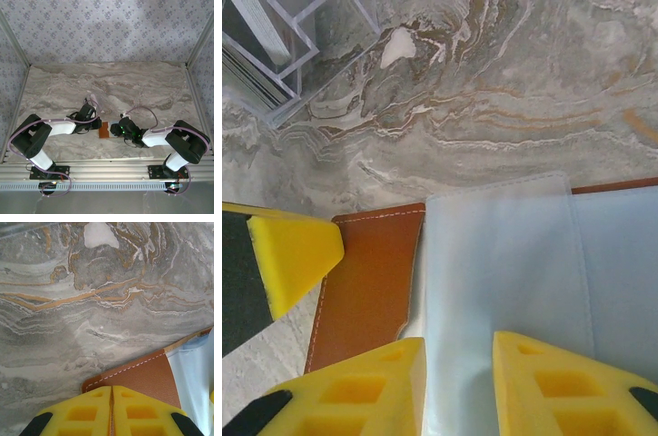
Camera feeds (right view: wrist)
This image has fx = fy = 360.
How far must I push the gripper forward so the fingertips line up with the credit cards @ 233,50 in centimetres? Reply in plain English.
11 cm in the pointing direction.
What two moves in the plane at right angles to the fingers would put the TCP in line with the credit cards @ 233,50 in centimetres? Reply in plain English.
Shift it 10 cm to the left and 7 cm up.
